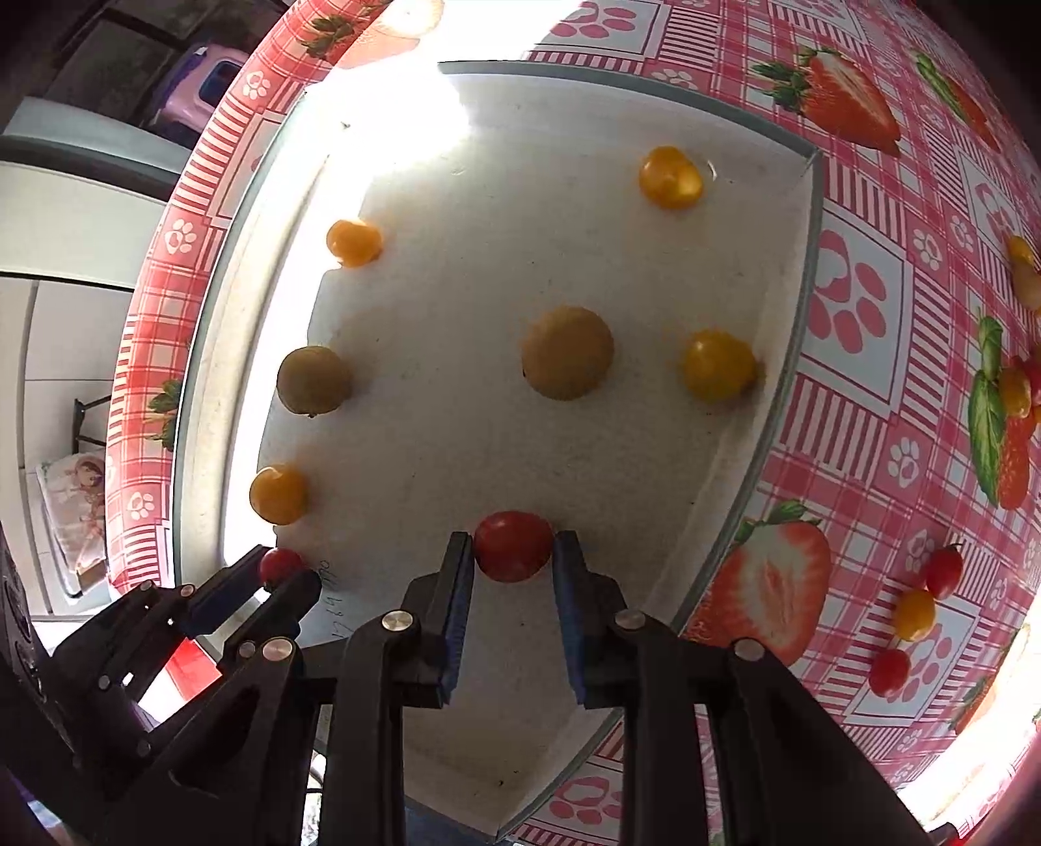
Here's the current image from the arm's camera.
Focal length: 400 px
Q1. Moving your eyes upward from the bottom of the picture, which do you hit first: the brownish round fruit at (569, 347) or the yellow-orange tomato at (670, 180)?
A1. The brownish round fruit.

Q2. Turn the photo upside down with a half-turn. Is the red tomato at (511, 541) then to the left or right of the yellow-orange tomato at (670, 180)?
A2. Right.

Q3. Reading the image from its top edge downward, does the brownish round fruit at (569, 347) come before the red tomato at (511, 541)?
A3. Yes.

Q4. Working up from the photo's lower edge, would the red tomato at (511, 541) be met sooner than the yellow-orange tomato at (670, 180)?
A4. Yes.

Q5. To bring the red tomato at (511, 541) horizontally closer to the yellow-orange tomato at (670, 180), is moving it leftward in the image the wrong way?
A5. Yes.

